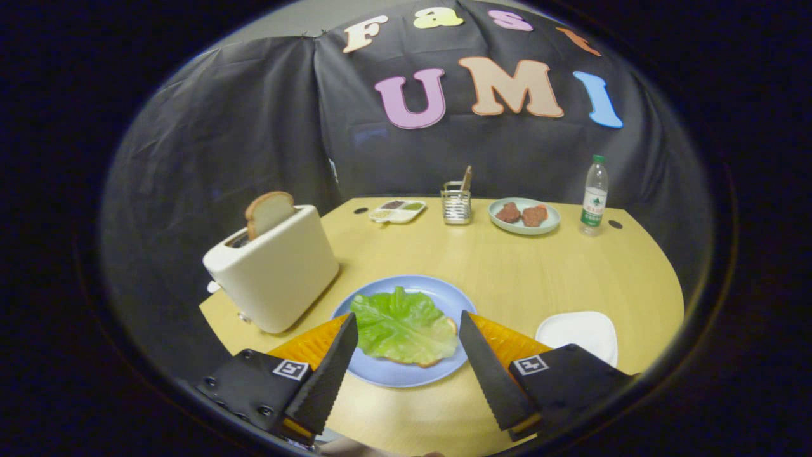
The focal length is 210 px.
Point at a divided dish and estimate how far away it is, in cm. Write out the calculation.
Pixel: (398, 211)
Edges: (370, 211), (422, 211)
Size in the image = 422 - 370 = 52 px
True size: about 17.5 cm
Depth = focal length * true size / size in the image = 210 * 17.5 / 52 = 70.7 cm
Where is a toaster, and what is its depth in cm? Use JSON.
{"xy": [276, 266], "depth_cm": 25.7}
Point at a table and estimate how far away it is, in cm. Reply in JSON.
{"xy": [571, 273], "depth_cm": 31.2}
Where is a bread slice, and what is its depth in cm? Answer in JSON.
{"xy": [451, 324], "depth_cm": 24.9}
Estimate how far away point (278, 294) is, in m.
0.260
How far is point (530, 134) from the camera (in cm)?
60.7
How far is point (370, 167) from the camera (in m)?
0.916
